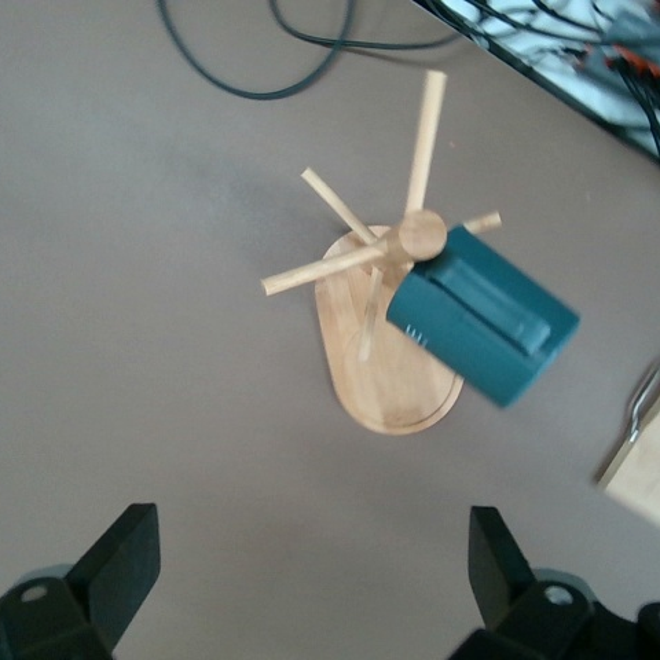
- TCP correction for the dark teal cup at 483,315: 3.4 inches right, 2.4 inches up
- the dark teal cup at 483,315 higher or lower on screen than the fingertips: higher
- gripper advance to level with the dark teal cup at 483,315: 5.6 inches
